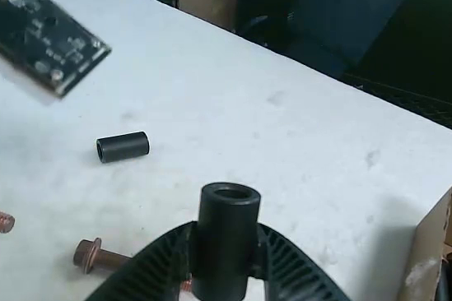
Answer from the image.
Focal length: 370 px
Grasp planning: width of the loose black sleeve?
Probably around 1.7 cm.

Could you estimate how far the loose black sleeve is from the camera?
Roughly 26.1 cm.

